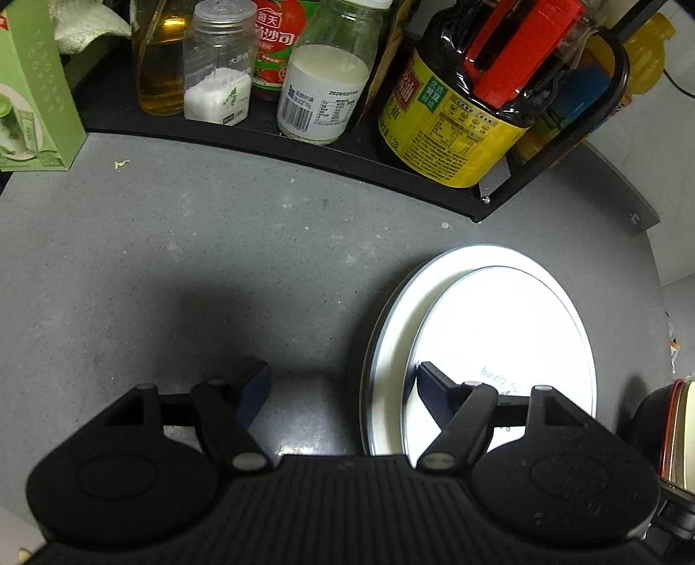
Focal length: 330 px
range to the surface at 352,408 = 17.5 centimeters
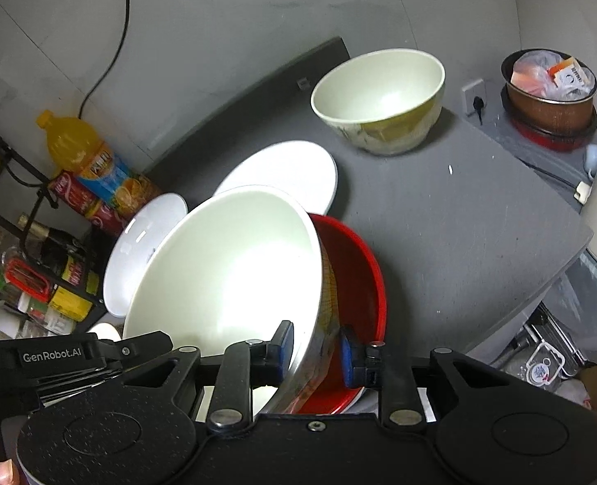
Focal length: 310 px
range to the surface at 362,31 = 44.1 centimeters
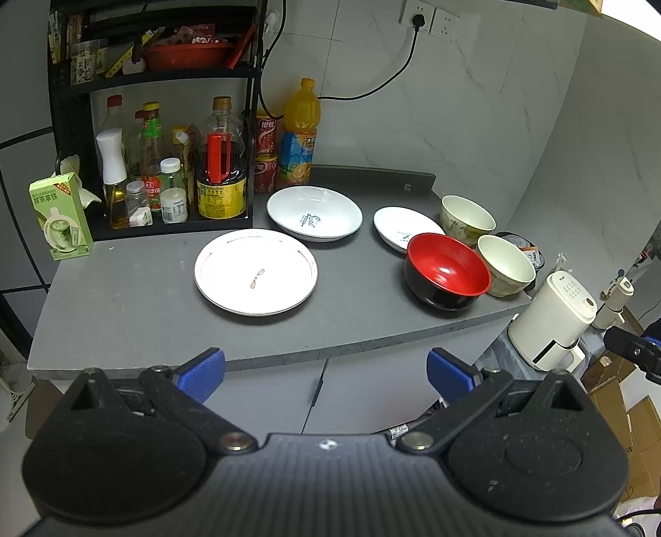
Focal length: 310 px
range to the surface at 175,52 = 35.3 centimeters
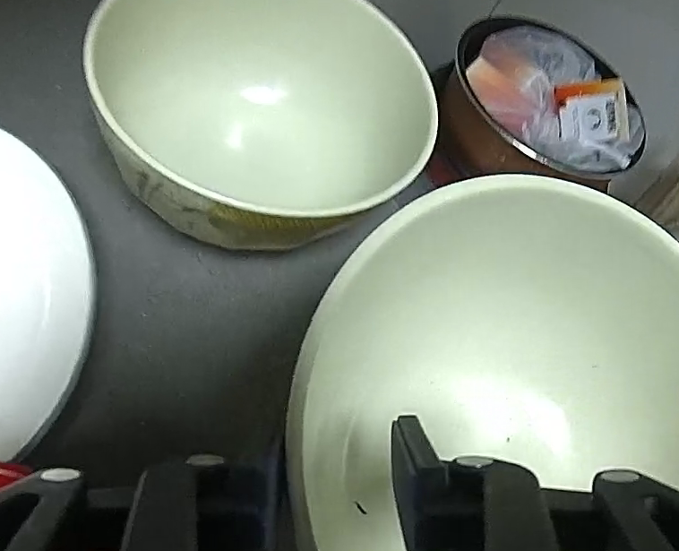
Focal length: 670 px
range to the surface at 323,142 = 31.2 centimeters
